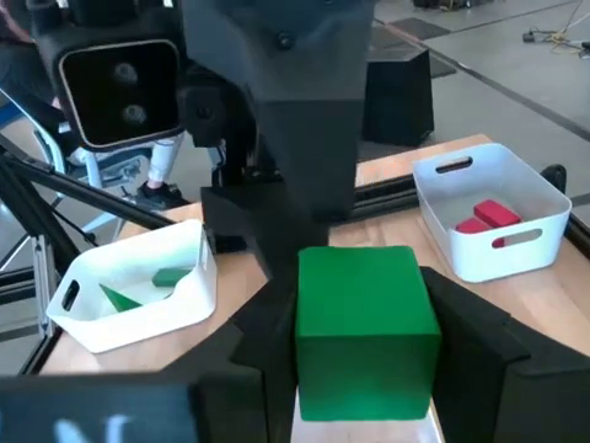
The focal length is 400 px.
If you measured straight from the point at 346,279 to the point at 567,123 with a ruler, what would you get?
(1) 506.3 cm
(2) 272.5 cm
2

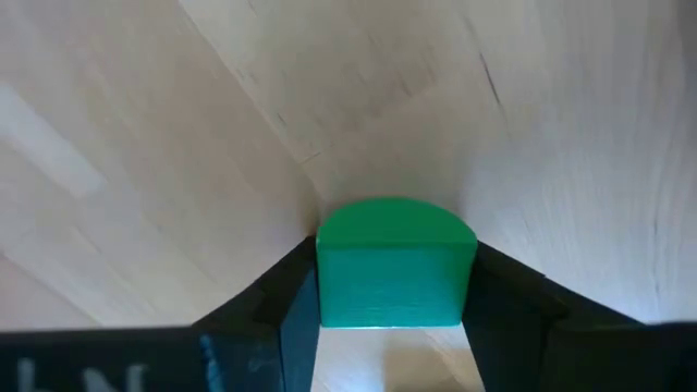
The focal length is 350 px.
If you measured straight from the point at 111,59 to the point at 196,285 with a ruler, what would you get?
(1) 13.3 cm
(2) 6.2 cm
2

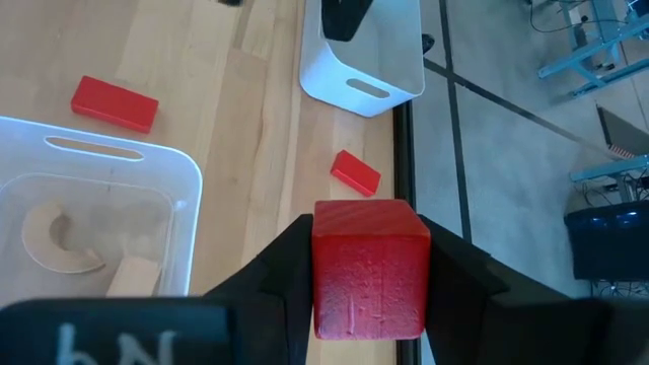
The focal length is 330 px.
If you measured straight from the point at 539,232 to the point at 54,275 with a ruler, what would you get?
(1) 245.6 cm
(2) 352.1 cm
1

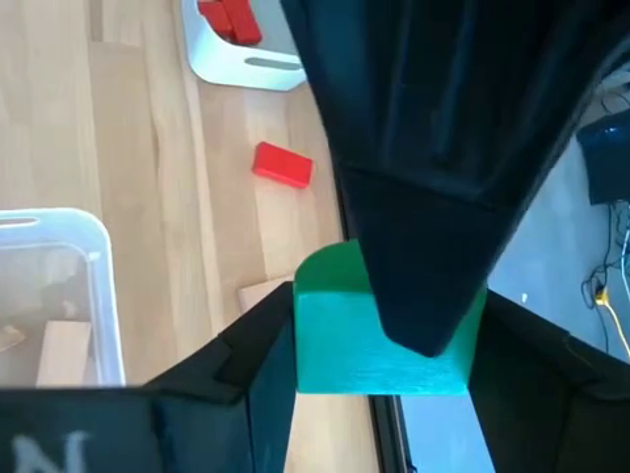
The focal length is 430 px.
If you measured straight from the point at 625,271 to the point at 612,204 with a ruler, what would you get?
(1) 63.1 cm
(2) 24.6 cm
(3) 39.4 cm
3

